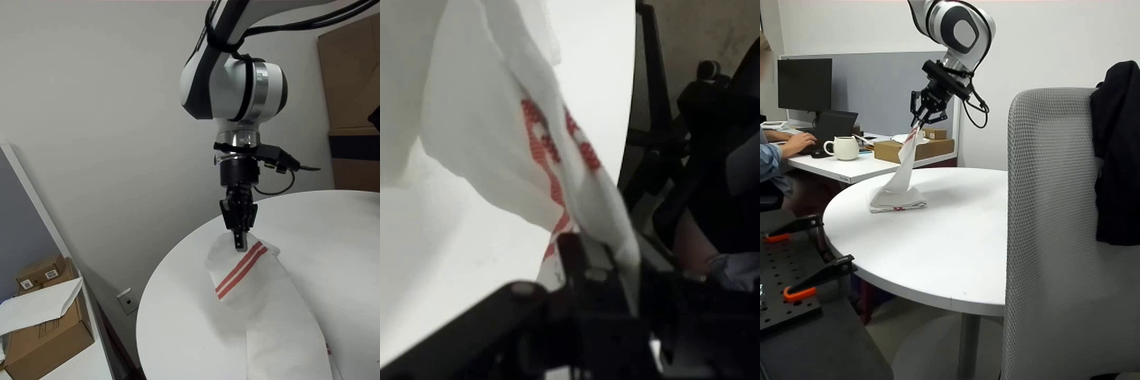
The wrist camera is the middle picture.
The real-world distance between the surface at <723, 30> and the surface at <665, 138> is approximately 639 mm.
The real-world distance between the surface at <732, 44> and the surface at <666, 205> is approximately 1010 mm.
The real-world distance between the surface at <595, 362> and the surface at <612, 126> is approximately 374 mm.
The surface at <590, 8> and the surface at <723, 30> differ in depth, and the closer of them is the surface at <590, 8>.
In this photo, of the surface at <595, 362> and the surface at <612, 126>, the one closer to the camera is the surface at <595, 362>.
